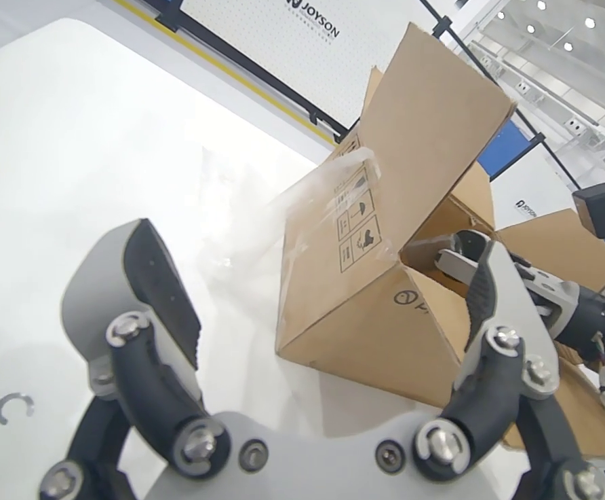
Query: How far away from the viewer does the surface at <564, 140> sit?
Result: Depth: 618.1 centimeters.
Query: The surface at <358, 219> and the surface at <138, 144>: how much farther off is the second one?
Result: Around 7.9 centimeters, I think.
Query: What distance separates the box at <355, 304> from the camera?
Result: The depth is 25.1 centimeters.
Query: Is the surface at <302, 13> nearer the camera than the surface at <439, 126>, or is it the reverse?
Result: the surface at <439, 126>
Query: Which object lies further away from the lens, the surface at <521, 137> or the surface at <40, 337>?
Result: The surface at <521, 137>, by depth.
